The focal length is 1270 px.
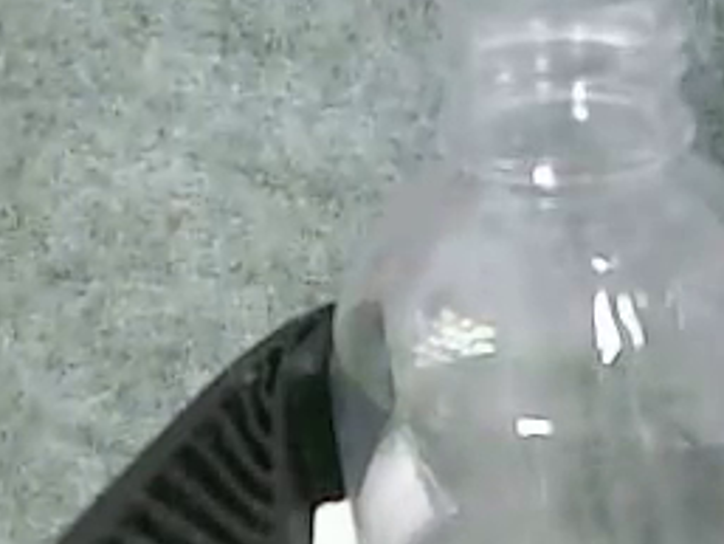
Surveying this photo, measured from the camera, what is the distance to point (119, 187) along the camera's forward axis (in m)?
0.229

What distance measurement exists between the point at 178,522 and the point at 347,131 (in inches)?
4.97

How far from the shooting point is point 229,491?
0.367 feet

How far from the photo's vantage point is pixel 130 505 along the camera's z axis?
0.357 ft

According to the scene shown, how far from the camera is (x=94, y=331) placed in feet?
0.752

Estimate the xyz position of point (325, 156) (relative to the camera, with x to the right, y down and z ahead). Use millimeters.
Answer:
(-6, -20, 226)

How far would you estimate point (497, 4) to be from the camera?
0.222 metres

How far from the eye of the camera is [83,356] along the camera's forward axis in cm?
23.0

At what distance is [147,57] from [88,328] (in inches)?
1.86

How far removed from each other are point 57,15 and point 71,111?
0.017 meters

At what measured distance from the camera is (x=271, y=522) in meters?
0.110

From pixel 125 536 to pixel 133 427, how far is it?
12.5cm

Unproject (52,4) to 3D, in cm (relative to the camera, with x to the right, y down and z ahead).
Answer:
(-5.3, -4.6, 22.9)

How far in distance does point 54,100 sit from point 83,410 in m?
0.053

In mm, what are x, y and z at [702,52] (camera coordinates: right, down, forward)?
(60, -39, 220)

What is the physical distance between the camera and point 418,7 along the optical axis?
224 mm

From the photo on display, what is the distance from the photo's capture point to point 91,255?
0.229m
